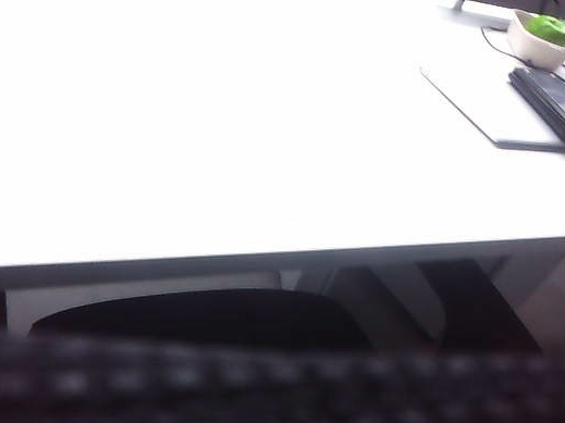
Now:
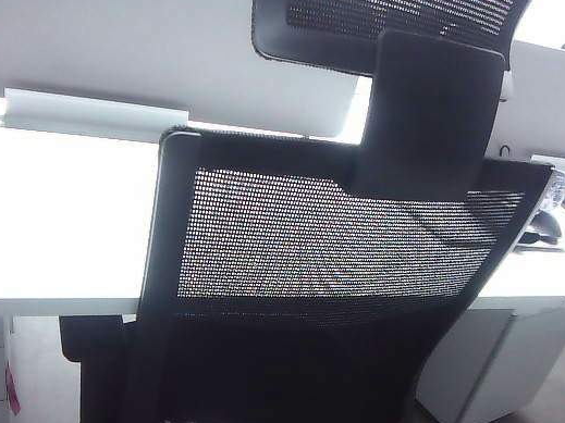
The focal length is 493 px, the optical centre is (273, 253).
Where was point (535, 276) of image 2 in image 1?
out of view
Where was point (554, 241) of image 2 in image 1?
out of view
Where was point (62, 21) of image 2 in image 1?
out of view
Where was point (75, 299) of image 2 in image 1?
out of view
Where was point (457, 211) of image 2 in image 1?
out of view
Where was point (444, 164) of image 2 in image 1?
out of view
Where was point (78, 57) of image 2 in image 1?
out of view
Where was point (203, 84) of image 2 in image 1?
out of view
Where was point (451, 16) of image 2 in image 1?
out of view
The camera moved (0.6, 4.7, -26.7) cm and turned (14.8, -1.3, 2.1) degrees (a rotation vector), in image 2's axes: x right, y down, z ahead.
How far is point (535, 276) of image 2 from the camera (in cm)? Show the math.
Same point in image 1: out of view, so can't triangulate
Estimated depth ≈ 86.2 cm
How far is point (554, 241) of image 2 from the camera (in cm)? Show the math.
Same point in image 1: out of view, so can't triangulate
Estimated depth ≈ 104.6 cm
